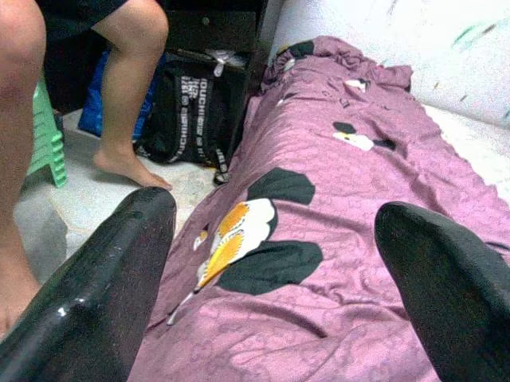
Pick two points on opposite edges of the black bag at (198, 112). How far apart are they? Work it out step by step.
True size ≈ 32.6 cm
Edge pixels: (182, 160), (212, 72)
Size in pixels = sqrt((212 - 182)^2 + (160 - 72)^2) = 93 px
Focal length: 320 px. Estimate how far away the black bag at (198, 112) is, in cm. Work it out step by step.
Distance from the camera = focal length * true size / size in pixels = 320 * 32.6 / 93 = 112.2 cm
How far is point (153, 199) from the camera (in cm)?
8.8
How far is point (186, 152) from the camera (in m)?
1.145
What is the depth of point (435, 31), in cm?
118.9
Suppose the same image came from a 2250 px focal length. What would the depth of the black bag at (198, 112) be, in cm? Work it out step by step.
Distance from the camera = focal length * true size / size in pixels = 2250 * 32.6 / 93 = 788.7 cm
